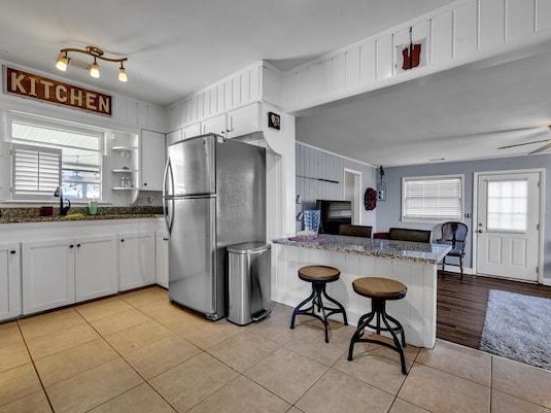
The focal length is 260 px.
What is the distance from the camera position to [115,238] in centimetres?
327

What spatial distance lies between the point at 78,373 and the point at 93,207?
84.9 inches

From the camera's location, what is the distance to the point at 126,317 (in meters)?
2.71

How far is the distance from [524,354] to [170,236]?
343 centimetres

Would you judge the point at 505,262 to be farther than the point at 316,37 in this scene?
Yes

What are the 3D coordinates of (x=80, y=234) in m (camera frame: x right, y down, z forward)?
(-2.17, 0.31, 3.00)

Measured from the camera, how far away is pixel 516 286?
4.26 meters

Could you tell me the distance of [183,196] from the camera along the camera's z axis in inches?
108

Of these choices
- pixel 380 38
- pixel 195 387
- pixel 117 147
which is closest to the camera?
pixel 195 387

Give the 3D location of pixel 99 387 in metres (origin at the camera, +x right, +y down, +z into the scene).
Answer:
(-1.11, 1.14, 1.69)

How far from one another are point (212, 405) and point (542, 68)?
3.40m

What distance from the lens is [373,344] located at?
2.14 meters

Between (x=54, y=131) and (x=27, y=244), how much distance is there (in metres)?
1.40

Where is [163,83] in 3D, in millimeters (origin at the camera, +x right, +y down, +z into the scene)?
(-1331, -1466, 3152)

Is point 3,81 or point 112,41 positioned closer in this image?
point 112,41

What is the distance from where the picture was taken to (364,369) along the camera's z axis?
1.82 meters

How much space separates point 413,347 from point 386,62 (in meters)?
2.30

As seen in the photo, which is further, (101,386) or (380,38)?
(380,38)

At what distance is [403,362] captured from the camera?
1763mm

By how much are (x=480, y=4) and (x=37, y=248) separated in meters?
4.23

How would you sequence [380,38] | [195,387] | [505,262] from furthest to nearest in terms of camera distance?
[505,262]
[380,38]
[195,387]

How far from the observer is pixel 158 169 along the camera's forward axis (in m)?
3.91

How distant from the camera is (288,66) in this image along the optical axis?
2654 millimetres
